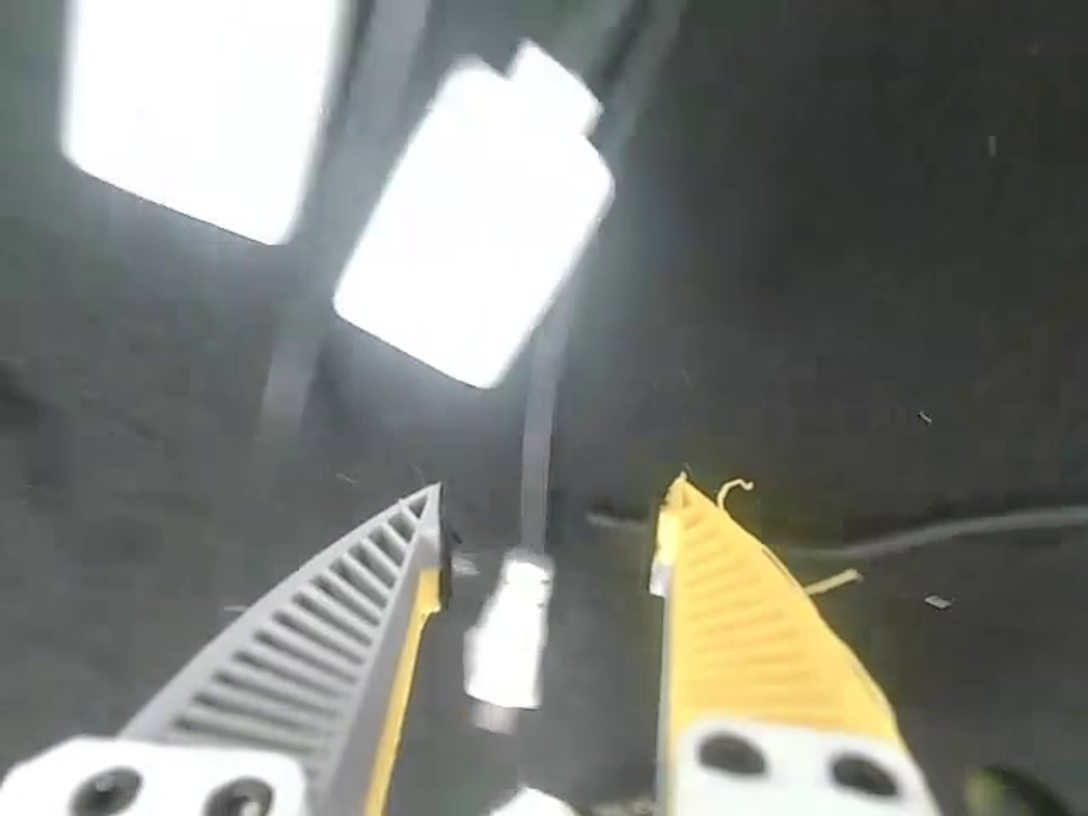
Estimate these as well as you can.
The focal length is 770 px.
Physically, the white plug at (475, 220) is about 57 mm in length.
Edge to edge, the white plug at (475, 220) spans 35 mm.
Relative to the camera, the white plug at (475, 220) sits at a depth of 132 mm.
